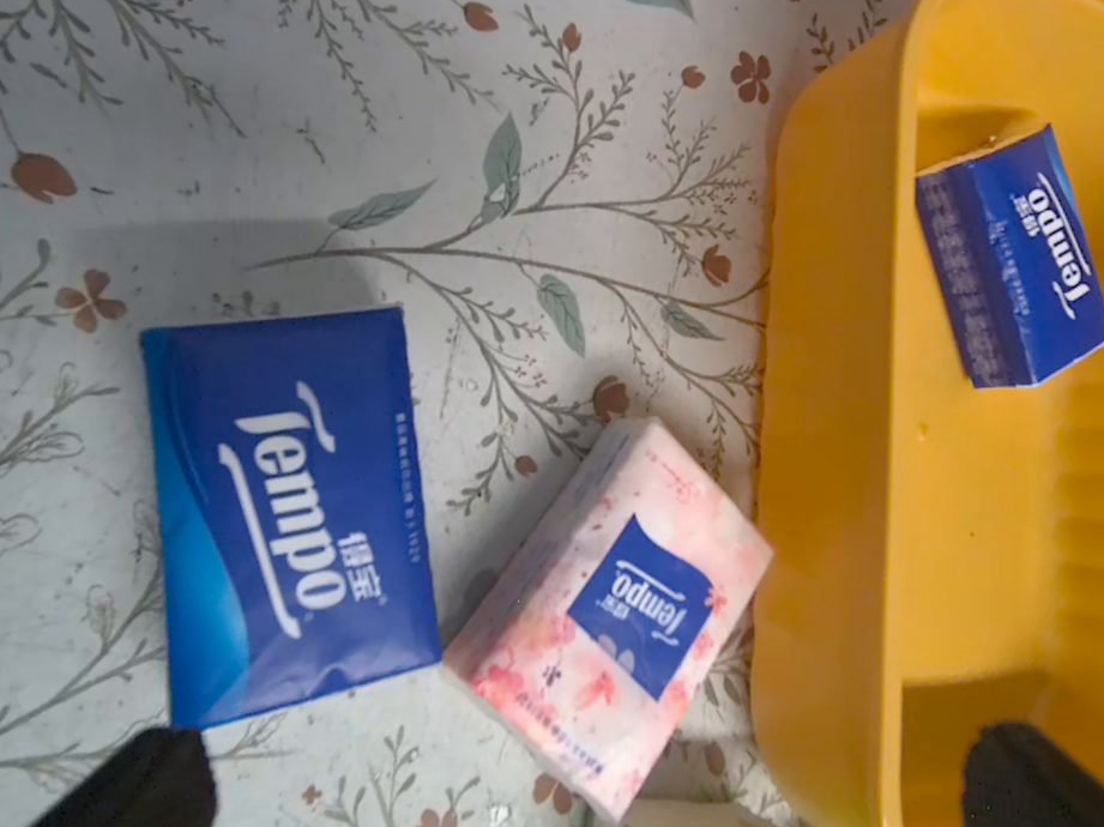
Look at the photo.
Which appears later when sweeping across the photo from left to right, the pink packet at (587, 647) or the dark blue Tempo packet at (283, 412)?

the pink packet

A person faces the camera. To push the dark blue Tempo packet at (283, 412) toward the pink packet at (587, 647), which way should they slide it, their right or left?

left

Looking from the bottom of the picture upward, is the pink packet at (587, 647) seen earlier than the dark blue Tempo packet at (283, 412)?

yes

